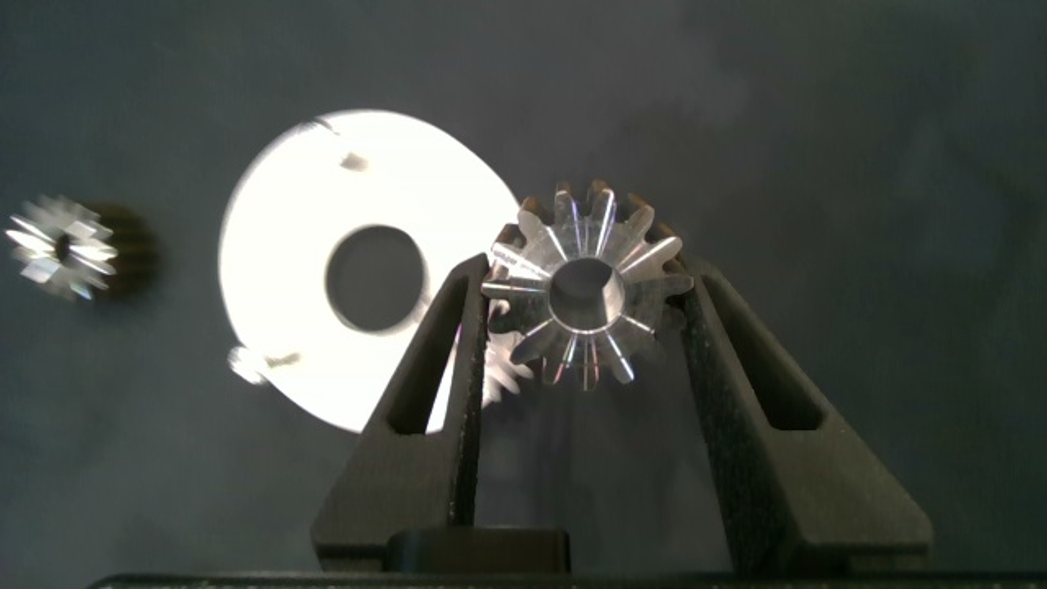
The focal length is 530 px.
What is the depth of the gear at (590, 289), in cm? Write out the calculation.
Physical size ~ 3.7 cm
Edge pixels: (500, 237), (657, 328)
Size in pixels = sqrt((657 - 500)**2 + (328 - 237)**2) = 181 px
Depth = focal length * physical size / size in pixels = 530 * 3.7 / 181 = 10.8 cm
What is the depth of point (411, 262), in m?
0.233
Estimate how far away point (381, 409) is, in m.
0.080
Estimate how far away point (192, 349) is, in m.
0.250
